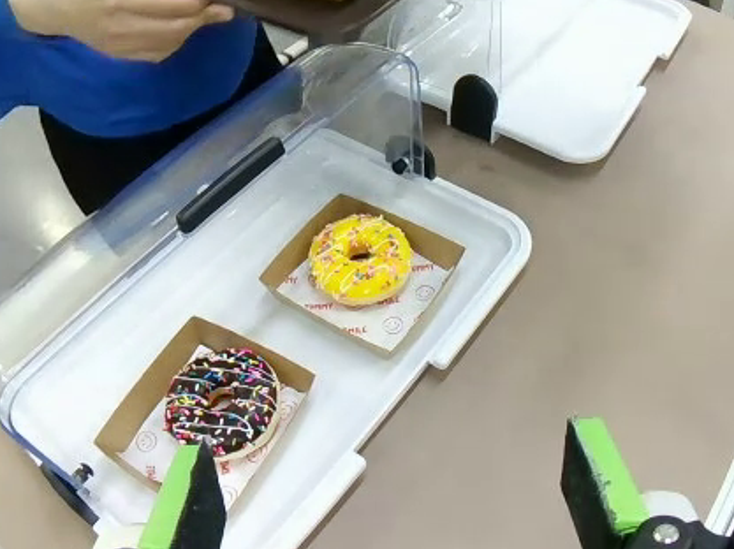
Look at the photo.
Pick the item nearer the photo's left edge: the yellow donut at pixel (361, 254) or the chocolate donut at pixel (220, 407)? the chocolate donut
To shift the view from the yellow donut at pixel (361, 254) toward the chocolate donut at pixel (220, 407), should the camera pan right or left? left
